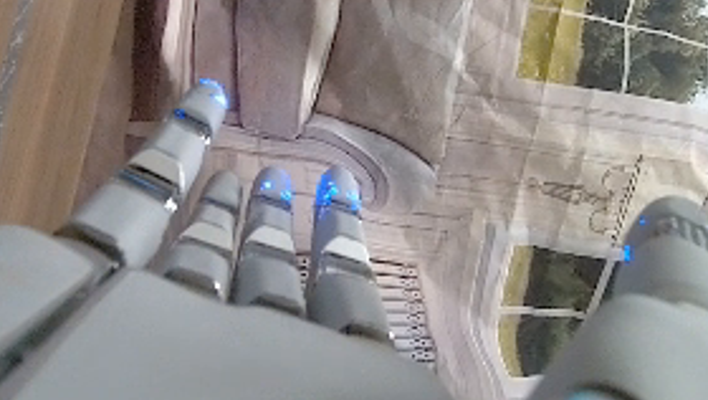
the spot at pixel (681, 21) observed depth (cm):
67.5
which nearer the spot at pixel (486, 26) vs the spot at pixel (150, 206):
spot at pixel (150, 206)
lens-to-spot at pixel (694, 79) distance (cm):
67.6
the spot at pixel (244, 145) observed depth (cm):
58.4
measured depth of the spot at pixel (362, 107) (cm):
66.3
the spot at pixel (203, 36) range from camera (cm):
59.3
